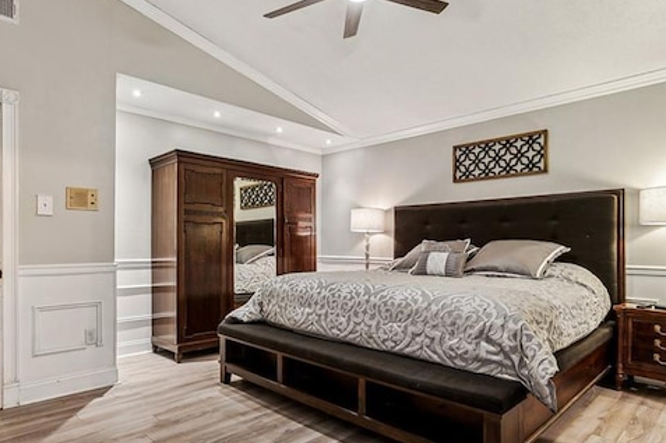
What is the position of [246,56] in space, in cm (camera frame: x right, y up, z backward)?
(-81, 152, -396)

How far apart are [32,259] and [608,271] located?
4285 mm

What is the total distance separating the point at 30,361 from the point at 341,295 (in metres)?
2.14

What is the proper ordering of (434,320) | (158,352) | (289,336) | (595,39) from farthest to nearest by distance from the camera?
(158,352), (595,39), (289,336), (434,320)

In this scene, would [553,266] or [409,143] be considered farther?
[409,143]

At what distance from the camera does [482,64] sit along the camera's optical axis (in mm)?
3719

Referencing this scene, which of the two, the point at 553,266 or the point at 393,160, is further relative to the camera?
the point at 393,160

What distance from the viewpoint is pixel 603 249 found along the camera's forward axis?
3601 millimetres

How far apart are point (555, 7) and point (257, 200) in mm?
2892

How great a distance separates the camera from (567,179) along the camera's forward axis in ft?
13.0

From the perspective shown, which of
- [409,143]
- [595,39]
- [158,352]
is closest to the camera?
[595,39]

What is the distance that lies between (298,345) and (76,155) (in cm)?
208

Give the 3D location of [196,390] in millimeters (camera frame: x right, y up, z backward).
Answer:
(-998, -1229, -2938)

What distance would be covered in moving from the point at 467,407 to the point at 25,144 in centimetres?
306

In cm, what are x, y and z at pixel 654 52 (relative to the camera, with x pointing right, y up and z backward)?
(228, 120, -334)

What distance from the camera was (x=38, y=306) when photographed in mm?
2687

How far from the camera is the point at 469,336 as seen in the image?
2.07m

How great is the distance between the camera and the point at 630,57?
342 centimetres

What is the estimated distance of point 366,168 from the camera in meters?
5.38

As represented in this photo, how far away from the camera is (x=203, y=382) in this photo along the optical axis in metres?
3.13

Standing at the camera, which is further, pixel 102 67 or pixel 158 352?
pixel 158 352

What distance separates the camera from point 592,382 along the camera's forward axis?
2931 mm

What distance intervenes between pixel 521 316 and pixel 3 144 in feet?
10.5
